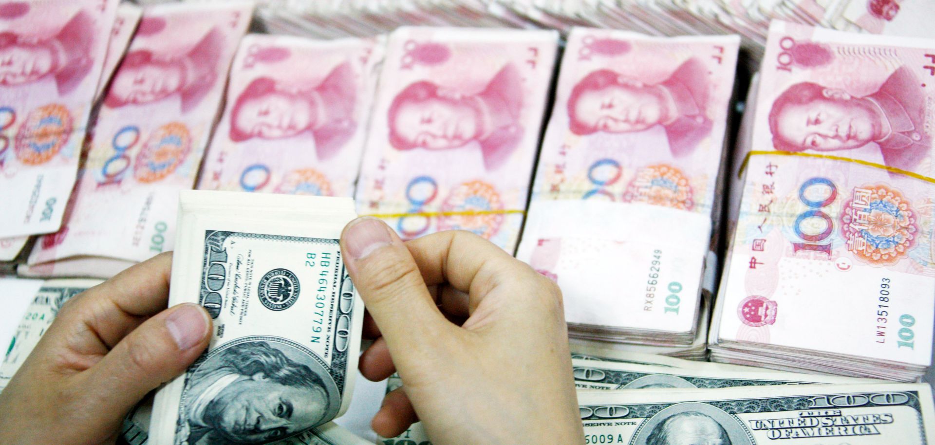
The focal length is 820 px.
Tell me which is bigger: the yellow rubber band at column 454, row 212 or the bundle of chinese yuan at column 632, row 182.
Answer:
The bundle of chinese yuan is the larger one.
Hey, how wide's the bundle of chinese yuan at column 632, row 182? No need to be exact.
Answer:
I'd say 87 millimetres.
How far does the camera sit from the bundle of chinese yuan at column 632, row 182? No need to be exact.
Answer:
380 millimetres from the camera.
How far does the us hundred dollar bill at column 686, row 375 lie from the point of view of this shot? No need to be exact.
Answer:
It's roughly 347 millimetres from the lens.
